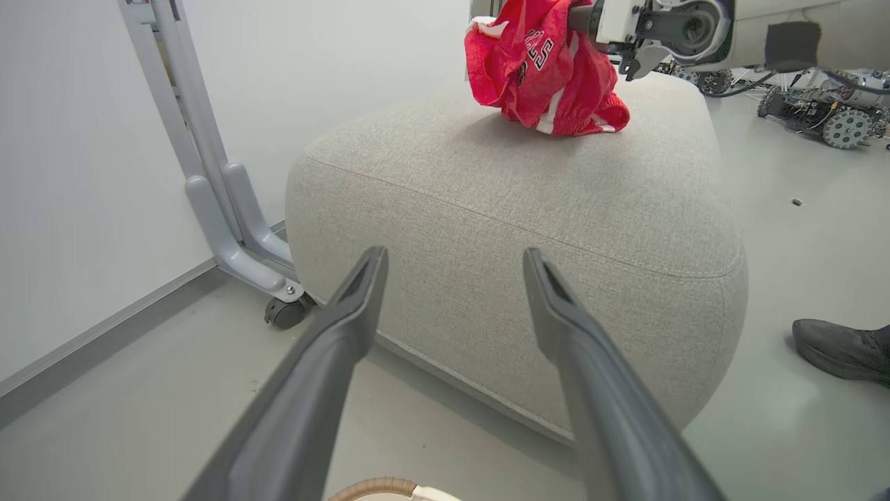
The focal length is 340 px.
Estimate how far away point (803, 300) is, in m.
0.734
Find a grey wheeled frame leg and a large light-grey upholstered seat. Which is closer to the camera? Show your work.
Grey wheeled frame leg: pixel (221, 233), depth ≈ 61.6 cm
Large light-grey upholstered seat: pixel (521, 229), depth ≈ 31.6 cm
Depths: 31.6 < 61.6
Answer: large light-grey upholstered seat
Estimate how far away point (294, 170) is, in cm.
44.8
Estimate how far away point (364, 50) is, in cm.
81.2
